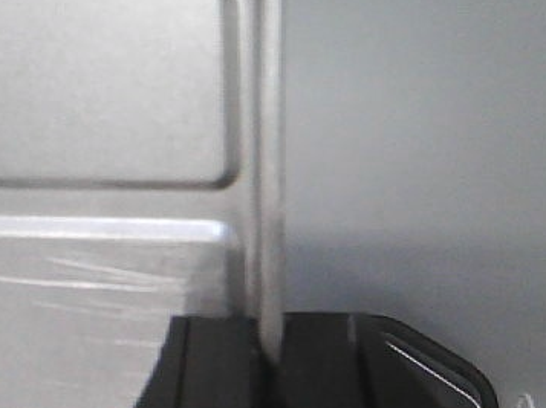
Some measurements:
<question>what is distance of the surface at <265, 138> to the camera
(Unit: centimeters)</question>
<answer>~11.7 cm</answer>
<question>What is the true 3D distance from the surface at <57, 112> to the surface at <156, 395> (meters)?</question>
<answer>~0.054 m</answer>
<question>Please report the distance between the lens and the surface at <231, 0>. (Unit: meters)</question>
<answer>~0.113 m</answer>
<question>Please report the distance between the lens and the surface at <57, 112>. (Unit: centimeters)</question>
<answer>~12.4 cm</answer>
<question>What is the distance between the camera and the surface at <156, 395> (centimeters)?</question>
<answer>~9.3 cm</answer>
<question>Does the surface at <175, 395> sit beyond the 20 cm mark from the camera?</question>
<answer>No</answer>
